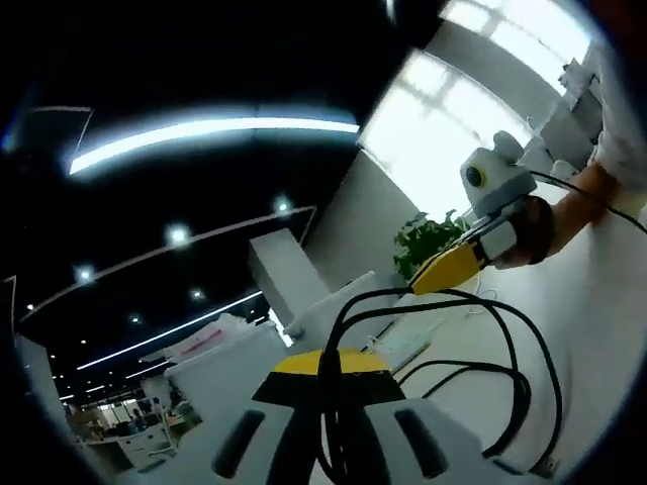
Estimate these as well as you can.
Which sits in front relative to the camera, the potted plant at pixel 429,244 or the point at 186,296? potted plant at pixel 429,244
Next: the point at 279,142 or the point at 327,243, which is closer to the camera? point at 279,142
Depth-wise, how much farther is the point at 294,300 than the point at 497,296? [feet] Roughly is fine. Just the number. 8
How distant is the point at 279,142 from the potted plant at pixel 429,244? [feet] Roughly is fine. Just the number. 7
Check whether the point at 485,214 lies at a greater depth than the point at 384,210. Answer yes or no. no
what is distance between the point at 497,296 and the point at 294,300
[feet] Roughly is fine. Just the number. 9
